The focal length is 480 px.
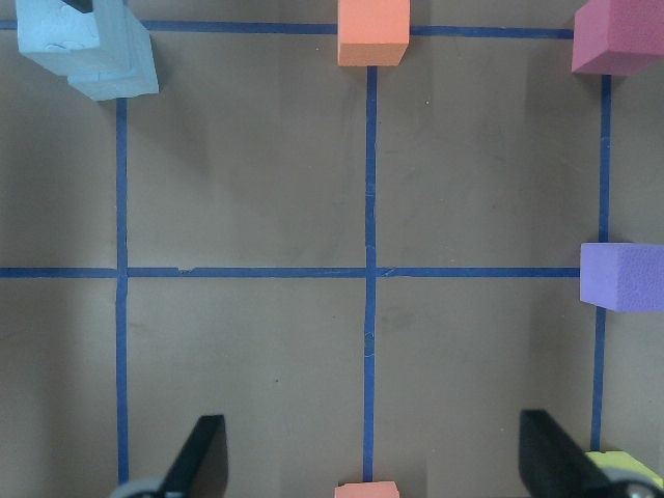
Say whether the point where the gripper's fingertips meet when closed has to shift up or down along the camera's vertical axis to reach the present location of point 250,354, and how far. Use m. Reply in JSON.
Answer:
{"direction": "down", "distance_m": 0.048}

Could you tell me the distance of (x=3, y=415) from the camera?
47.2 centimetres

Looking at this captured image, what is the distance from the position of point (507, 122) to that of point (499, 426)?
1.017 feet

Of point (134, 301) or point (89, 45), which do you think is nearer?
point (89, 45)

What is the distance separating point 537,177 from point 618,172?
0.08 metres

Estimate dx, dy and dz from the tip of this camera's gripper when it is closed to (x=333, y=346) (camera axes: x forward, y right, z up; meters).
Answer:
(0.322, -0.016, -0.041)

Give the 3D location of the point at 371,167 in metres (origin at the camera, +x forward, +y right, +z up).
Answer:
(0.476, 0.033, 0.078)

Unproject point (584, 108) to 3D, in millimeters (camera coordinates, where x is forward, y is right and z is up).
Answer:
(482, 248, 139)

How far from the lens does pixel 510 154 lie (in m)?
0.48

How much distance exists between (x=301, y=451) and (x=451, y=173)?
0.32m

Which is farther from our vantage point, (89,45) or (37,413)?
(37,413)

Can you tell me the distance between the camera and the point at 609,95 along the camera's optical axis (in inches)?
19.00

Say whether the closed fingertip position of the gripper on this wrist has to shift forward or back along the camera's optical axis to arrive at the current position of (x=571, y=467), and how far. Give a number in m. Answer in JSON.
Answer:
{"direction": "back", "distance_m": 0.046}

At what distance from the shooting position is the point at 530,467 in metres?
0.14

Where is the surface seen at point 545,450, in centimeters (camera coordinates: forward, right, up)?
(12.7, 5.5, -5.4)

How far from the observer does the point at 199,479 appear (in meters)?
0.12

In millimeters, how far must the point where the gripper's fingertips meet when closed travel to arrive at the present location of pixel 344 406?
341

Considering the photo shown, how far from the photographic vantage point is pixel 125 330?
1.552ft

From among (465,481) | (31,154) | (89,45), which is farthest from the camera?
(465,481)

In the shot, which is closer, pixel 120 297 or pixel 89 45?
pixel 89 45

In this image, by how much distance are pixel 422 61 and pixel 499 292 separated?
24.3 cm

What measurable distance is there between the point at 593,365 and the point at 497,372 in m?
0.10

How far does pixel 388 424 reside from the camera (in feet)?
1.60

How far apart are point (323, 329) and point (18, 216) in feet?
1.04

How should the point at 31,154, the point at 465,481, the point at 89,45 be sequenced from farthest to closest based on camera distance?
the point at 465,481
the point at 31,154
the point at 89,45

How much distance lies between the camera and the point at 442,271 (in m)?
0.48

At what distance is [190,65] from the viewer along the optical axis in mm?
464
